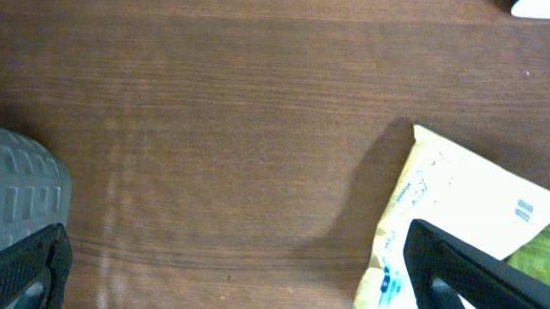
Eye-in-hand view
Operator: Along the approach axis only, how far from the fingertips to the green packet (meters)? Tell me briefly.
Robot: 0.135 m from the fingertips.
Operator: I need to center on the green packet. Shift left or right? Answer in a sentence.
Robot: For the green packet, it's right.
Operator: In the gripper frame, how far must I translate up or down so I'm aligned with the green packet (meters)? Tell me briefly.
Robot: A correction of 0.160 m down.
